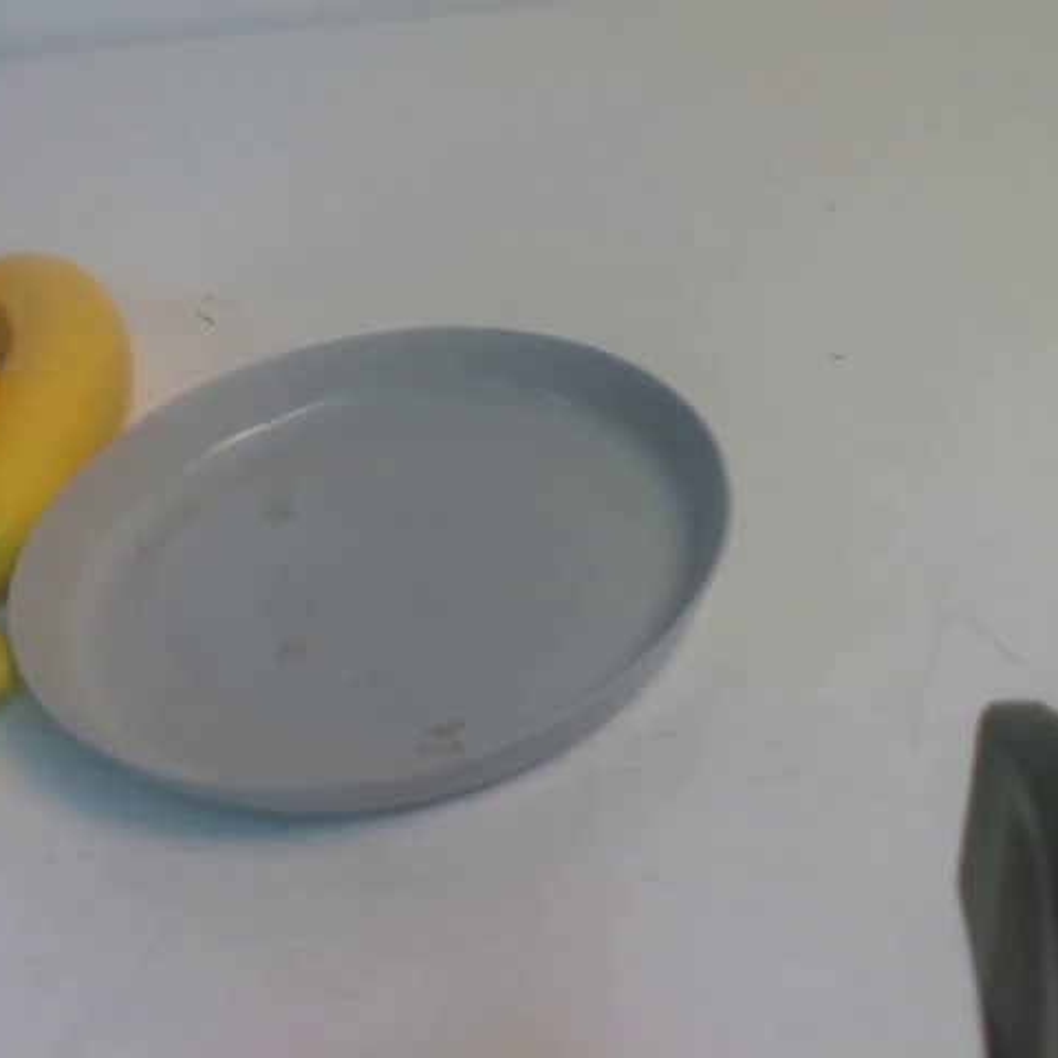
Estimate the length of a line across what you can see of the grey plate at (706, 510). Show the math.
Physical size ≈ 18.8 cm
Edges: (25, 676), (723, 472)
Size in pixels = √((723 - 25)² + (676 - 472)²) = 727 px
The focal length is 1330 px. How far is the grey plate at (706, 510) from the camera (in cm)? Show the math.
Distance = focal length × physical size / size in pixels = 1330 × 18.8 / 727 = 34.4 cm
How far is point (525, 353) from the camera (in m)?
0.42
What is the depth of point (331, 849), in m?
0.29
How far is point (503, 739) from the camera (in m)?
0.31
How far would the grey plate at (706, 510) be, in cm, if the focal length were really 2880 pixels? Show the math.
Distance = focal length × physical size / size in pixels = 2880 × 18.8 / 727 = 74.5 cm
